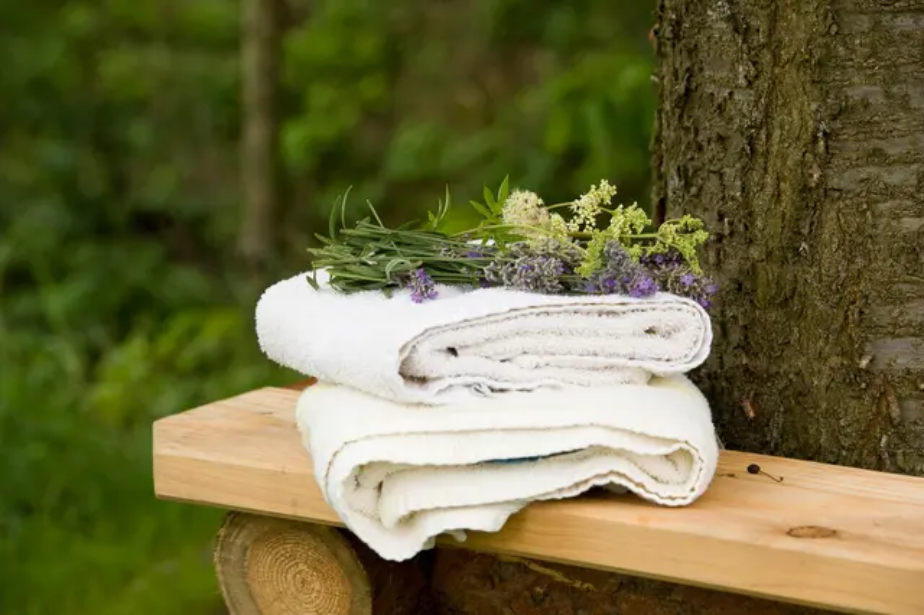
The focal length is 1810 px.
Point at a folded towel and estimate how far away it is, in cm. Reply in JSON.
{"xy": [477, 341], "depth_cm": 127.3}
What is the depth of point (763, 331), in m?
1.42
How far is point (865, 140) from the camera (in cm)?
135.2
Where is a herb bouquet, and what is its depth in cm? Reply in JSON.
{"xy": [523, 249], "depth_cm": 136.4}
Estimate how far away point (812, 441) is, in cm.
140.9
